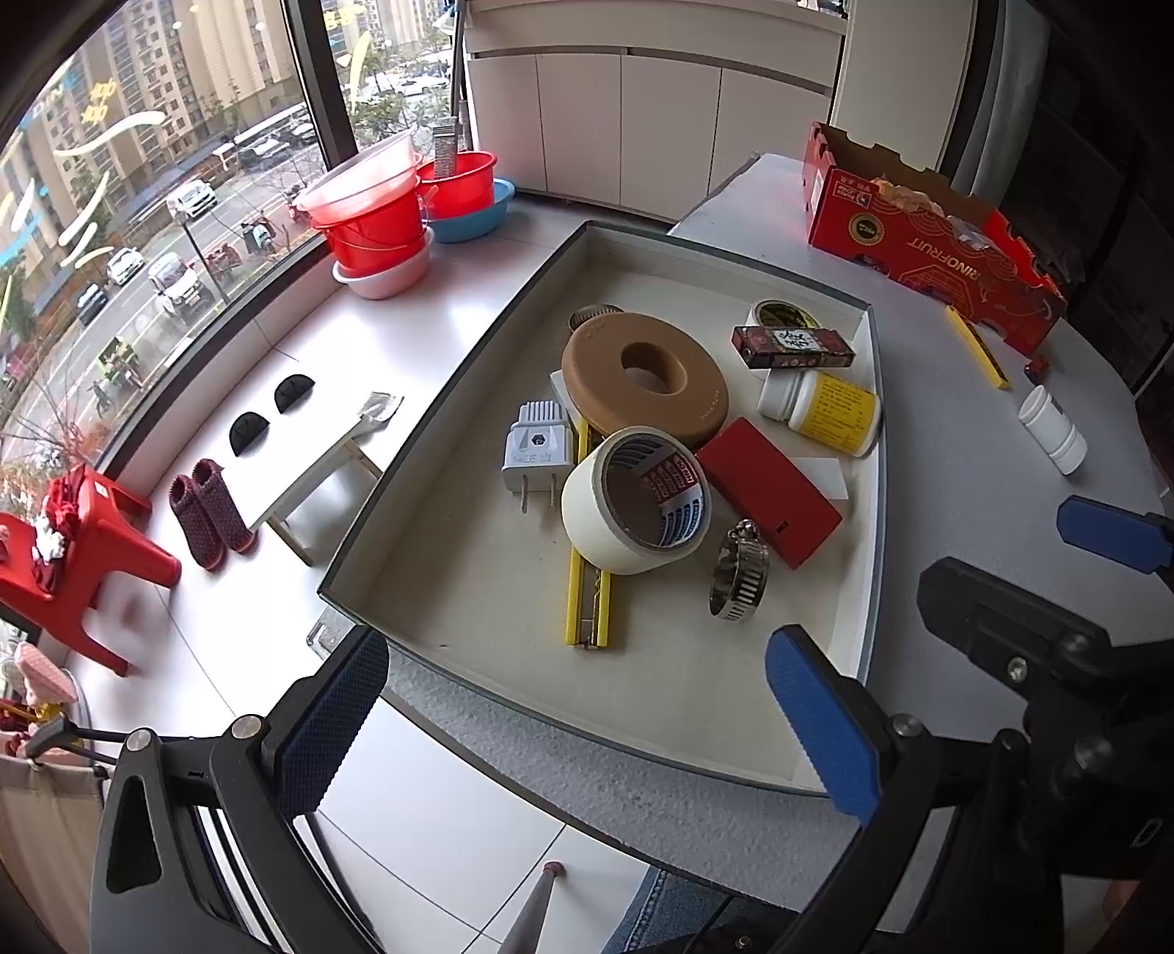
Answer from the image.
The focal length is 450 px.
Check whether the width of the tape roll at 637,505 is under 3 cm.
Answer:
no
Estimate the distance between the camera and the tape roll at 637,505. Use cm.
Answer:
about 19.5 cm
Can you measure the tape roll at 637,505 to the red case at 743,465? Use cm.
Answer:
about 5.0 cm
